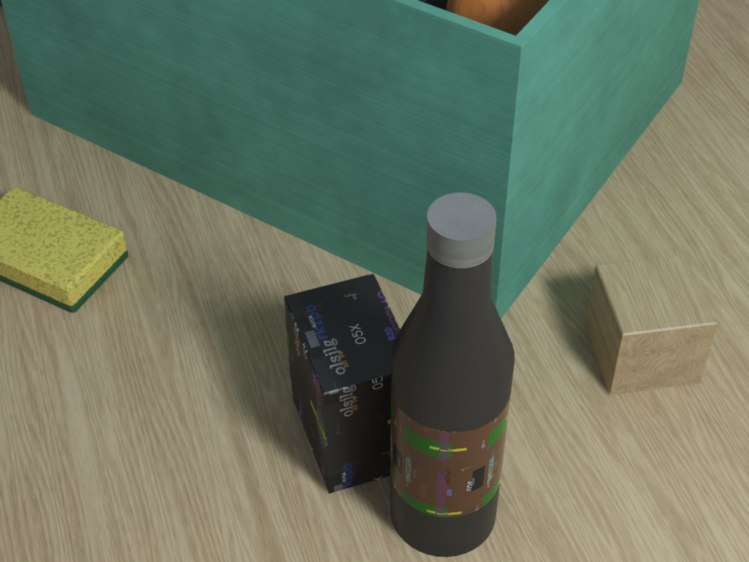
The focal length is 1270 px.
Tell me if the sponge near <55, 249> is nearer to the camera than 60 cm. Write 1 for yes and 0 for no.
0
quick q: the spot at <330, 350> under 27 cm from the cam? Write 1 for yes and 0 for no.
0
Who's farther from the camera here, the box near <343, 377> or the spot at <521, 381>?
the spot at <521, 381>
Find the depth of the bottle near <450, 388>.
59.2 cm
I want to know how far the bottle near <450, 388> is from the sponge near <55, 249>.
34.4 cm
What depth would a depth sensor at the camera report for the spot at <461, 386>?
59.2 cm
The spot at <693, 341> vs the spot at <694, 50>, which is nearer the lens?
the spot at <693, 341>
